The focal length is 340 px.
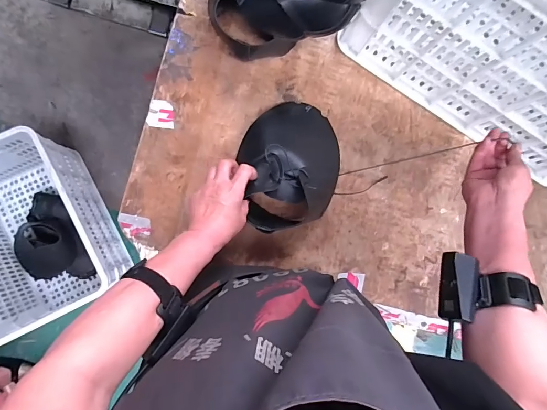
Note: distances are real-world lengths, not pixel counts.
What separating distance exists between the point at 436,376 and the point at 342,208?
376 mm

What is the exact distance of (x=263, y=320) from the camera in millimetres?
276

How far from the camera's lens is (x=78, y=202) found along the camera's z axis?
103.0cm

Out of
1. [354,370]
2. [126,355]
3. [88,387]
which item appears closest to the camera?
[354,370]

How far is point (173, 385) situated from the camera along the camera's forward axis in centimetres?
24.0

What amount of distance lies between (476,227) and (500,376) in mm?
164

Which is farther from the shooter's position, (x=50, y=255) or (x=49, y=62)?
(x=49, y=62)

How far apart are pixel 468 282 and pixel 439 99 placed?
398 mm

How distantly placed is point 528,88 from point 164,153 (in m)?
0.569

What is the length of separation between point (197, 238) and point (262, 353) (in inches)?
8.31

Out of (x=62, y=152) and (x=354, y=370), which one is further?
(x=62, y=152)

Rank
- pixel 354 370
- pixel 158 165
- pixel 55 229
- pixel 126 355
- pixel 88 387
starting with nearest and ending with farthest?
pixel 354 370, pixel 88 387, pixel 126 355, pixel 158 165, pixel 55 229

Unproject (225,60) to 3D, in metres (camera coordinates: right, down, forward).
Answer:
(-0.087, -0.258, 0.608)

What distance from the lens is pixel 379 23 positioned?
1.774 ft

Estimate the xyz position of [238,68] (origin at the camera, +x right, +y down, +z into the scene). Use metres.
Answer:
(-0.063, -0.245, 0.610)

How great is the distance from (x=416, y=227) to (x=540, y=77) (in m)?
0.285

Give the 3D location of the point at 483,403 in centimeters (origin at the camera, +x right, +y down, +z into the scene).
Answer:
(14.1, 13.4, 23.4)

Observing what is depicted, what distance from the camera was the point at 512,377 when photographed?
0.324m

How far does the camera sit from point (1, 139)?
0.956 metres

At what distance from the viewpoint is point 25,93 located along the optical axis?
1.180 metres

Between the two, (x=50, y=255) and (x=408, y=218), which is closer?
(x=408, y=218)

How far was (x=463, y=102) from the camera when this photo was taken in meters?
0.629

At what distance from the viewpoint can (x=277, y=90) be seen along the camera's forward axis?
0.616m
